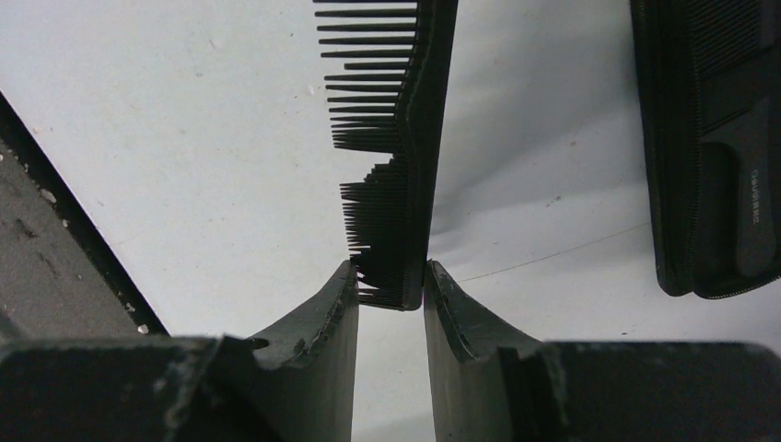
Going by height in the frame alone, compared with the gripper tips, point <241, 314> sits lower.
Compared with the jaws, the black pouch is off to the right.
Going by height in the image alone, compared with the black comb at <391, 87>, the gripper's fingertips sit lower.
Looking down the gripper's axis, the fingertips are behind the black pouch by 6 centimetres.
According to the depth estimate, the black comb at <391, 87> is 10 centimetres from the camera.
